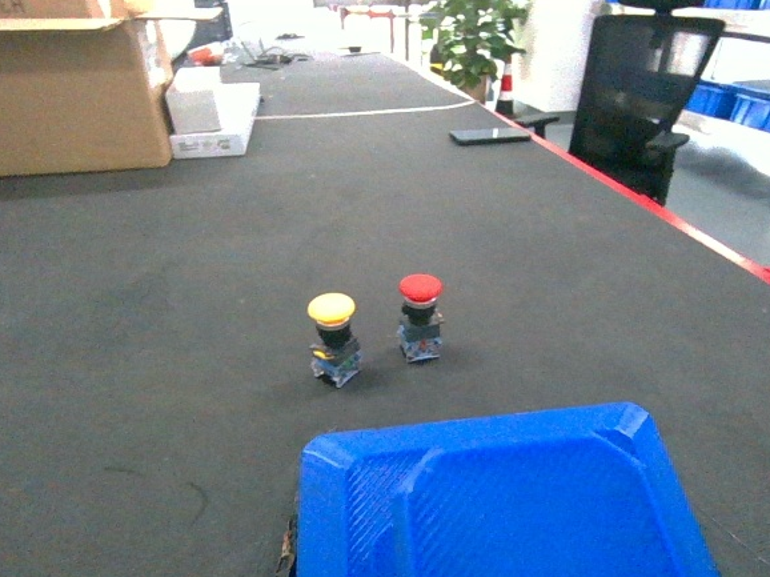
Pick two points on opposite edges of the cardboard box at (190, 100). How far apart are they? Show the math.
Actual span ≈ 9.9 cm
Edge pixels: (167, 102), (222, 98)
Span in pixels = sqrt((222 - 167)^2 + (102 - 98)^2) = 55 px
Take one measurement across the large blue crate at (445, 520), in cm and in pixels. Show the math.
Actual span ≈ 5.0 cm
Edge pixels: (299, 520), (694, 520)
Span in pixels = 694 - 299 = 395 px
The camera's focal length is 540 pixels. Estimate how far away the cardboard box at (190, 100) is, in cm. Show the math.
Depth = focal length * actual span / span in pixels = 540 * 9.9 / 55 = 97.2 cm
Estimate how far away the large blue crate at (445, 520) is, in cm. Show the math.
Depth = focal length * actual span / span in pixels = 540 * 5.0 / 395 = 6.8 cm
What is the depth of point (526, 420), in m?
0.072
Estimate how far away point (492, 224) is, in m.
0.801
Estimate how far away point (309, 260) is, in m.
0.703
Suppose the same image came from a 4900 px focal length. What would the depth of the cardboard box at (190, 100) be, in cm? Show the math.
Depth = focal length * actual span / span in pixels = 4900 * 9.9 / 55 = 882.0 cm
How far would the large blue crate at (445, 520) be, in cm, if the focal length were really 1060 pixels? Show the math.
Depth = focal length * actual span / span in pixels = 1060 * 5.0 / 395 = 13.4 cm
